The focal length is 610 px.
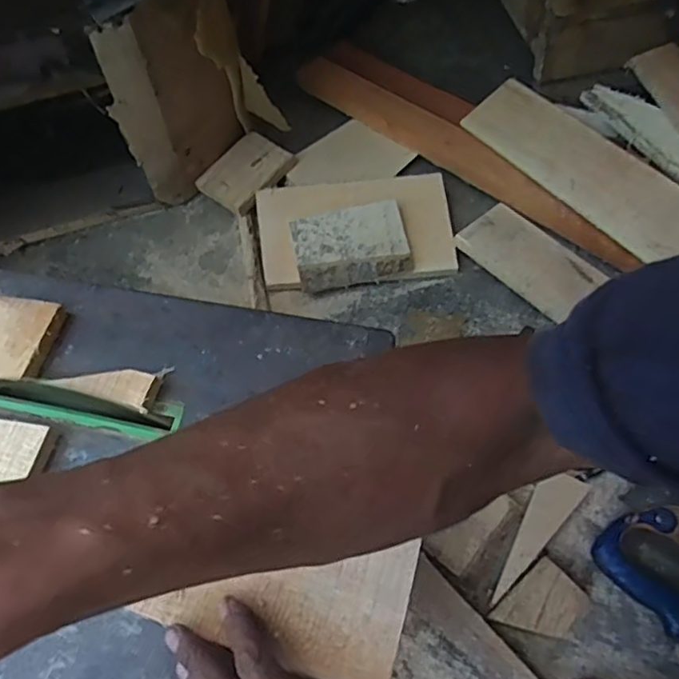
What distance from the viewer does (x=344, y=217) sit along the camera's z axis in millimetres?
797

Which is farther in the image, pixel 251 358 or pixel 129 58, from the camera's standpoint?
pixel 129 58

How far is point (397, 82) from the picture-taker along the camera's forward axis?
93.3 cm

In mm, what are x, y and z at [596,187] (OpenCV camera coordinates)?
(320, -191, 767)

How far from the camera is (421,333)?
77.5 centimetres

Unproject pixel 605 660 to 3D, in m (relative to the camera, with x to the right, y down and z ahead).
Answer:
(0.247, 0.297, 0.600)

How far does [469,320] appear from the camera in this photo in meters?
0.78

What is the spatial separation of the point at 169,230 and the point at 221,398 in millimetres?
465

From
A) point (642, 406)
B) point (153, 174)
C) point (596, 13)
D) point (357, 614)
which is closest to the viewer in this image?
point (642, 406)

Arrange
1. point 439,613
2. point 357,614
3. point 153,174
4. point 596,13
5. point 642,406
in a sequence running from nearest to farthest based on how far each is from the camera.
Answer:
point 642,406 → point 357,614 → point 439,613 → point 596,13 → point 153,174

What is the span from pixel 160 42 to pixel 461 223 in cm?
43.9

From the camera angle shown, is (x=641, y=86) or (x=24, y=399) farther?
(x=641, y=86)

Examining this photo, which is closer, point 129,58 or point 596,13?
point 129,58

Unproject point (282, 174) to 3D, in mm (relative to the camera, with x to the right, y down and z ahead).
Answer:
(-82, -239, 873)

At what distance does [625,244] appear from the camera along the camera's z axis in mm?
747

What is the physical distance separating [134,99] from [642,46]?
62.4 cm

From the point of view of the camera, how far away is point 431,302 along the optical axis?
2.602 feet

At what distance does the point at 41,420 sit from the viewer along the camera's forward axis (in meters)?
0.49

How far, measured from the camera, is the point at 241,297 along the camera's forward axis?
0.82m

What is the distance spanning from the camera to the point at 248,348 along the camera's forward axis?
51.5cm

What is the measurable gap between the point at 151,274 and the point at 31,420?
0.39 m

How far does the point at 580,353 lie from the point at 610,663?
18.78 inches

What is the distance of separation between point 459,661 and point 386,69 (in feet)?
2.65
